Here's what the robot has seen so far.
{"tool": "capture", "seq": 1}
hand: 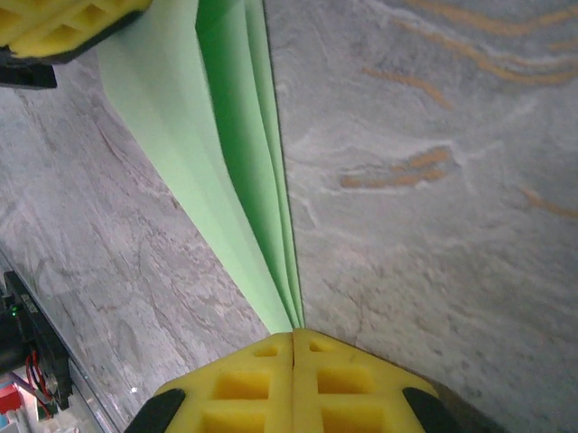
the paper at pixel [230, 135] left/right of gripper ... left
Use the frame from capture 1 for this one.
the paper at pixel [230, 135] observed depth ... 9 cm
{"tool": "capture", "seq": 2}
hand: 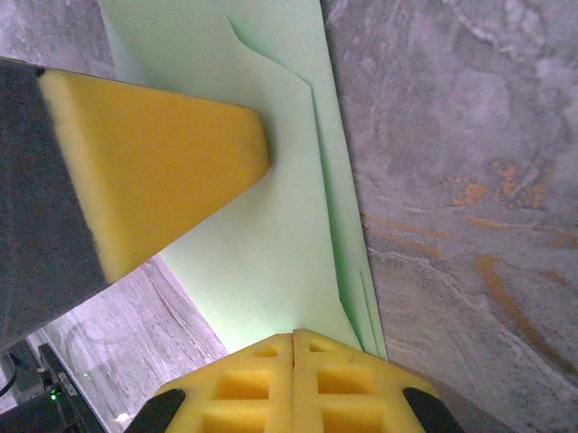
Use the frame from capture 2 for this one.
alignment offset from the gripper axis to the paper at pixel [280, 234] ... 0 cm to the left / 3 cm up
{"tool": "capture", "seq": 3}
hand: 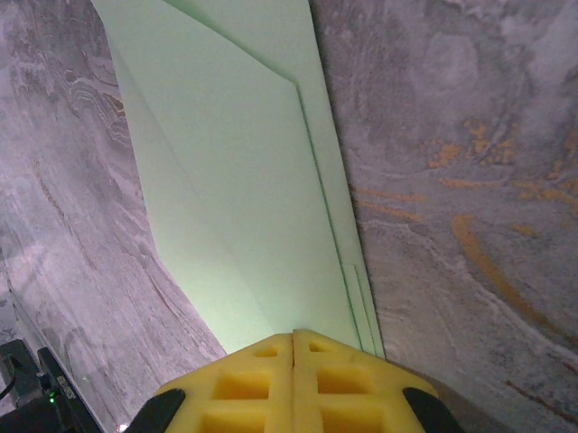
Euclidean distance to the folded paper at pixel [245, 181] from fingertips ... 5 cm
